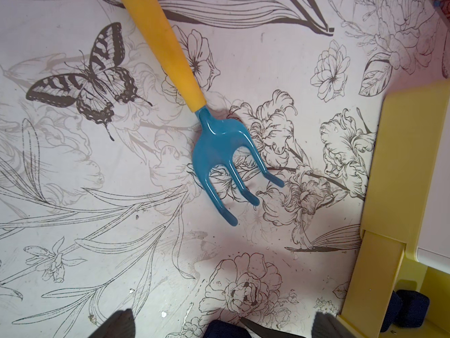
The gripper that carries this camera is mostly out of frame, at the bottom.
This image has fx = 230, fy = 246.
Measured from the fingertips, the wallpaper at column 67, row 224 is 7.1 inches away.
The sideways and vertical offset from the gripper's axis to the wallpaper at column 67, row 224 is 5.5 inches to the left and 1.0 inches down.
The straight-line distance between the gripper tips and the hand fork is 6.9 inches.
